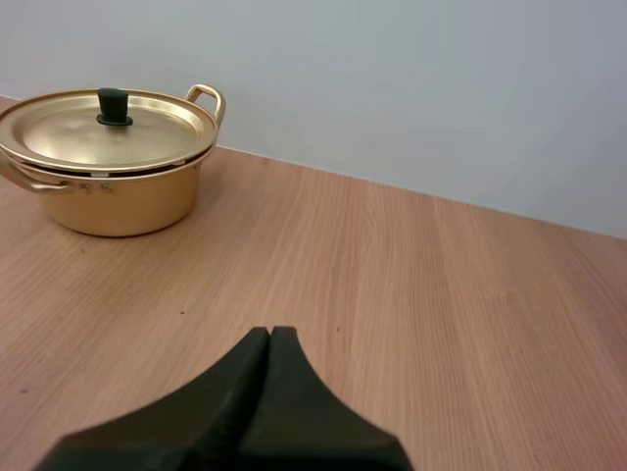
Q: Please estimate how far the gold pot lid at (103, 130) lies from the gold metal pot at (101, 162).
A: 48 mm
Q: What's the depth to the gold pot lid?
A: 306 mm
